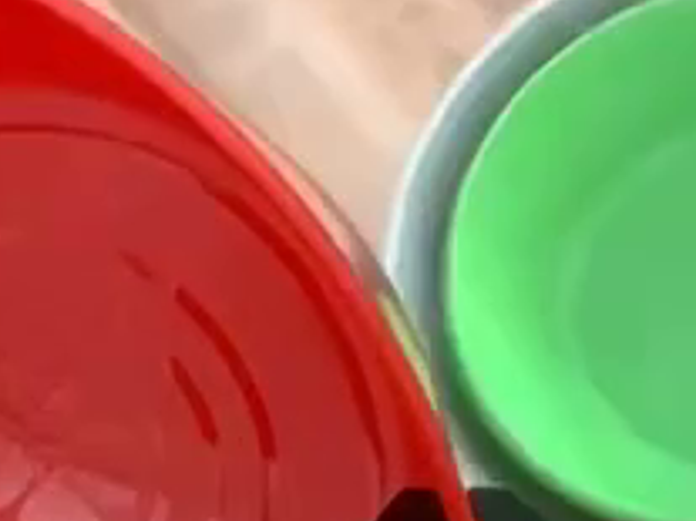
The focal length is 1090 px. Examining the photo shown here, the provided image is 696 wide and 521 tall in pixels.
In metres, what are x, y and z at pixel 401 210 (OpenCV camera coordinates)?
(0.013, -0.011, 0.261)

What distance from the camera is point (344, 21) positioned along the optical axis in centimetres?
38.9

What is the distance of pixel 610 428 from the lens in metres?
0.262

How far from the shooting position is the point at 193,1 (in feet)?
1.397

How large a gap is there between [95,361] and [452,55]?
9.82 inches

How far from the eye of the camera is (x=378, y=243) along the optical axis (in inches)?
13.69

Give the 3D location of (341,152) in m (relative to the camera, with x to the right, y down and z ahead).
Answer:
(-0.002, -0.035, 0.368)

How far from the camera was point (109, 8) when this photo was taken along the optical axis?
44.5 cm

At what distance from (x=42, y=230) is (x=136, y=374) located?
0.067 feet

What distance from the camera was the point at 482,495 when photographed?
101 mm

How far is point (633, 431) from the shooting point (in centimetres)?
26.3

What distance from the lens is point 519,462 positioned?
233mm

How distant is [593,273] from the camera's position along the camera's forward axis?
28.3 cm

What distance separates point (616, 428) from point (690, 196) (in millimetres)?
64

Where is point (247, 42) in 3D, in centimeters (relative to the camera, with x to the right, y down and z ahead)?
(-3.6, -7.8, 40.6)
